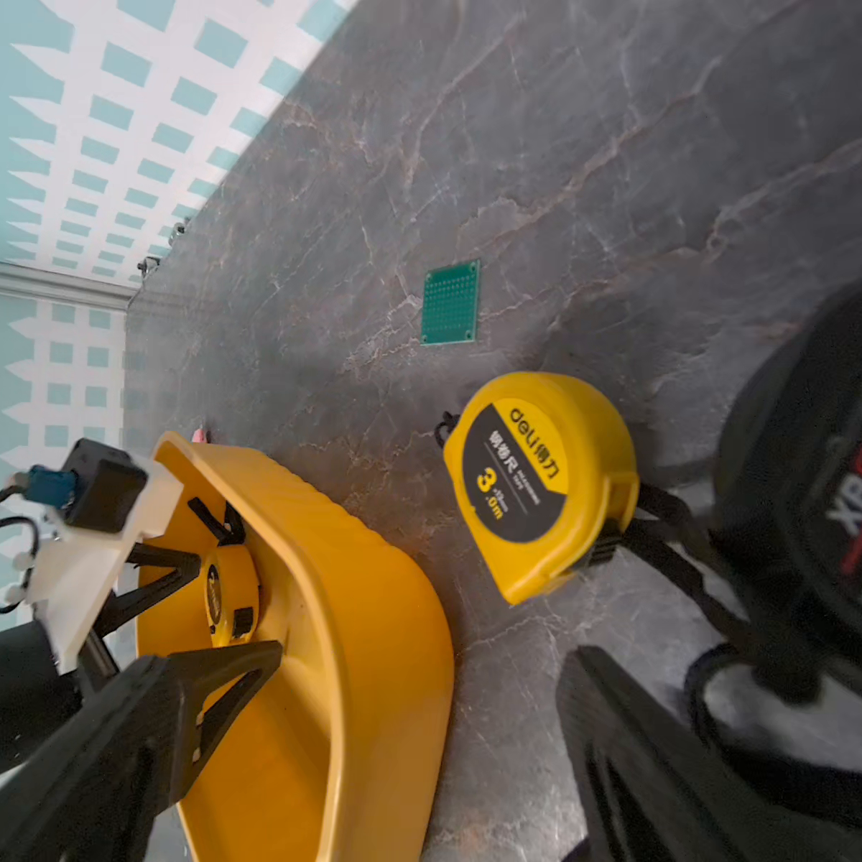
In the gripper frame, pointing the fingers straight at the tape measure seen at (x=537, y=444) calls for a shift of 47 mm to the right and 21 mm up.
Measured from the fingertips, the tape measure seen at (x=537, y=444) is 76 mm away.
